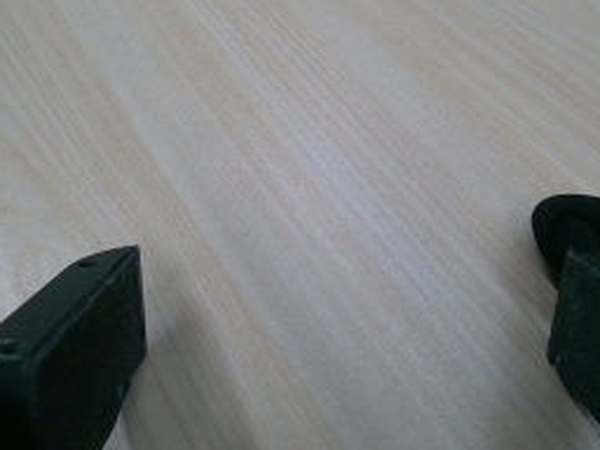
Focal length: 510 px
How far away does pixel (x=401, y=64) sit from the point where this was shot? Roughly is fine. Approximately 6 in
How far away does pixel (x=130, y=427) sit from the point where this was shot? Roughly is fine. Approximately 4 in
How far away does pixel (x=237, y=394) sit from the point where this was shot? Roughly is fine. Approximately 4 in
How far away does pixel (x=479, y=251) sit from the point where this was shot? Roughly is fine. Approximately 4 in
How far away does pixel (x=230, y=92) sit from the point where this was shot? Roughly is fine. Approximately 5 in
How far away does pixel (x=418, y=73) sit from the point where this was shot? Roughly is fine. Approximately 5 in
